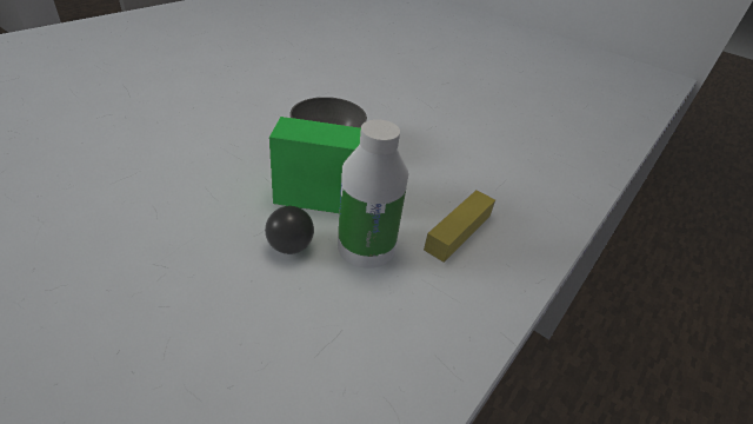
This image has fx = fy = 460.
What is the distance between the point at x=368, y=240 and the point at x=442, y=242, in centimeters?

7.1

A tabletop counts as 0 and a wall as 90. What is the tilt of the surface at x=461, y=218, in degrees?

0

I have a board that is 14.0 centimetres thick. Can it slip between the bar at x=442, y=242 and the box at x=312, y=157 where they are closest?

Nope.

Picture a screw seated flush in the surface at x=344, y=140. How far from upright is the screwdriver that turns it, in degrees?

1

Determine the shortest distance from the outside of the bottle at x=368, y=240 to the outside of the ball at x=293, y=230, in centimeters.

2.2

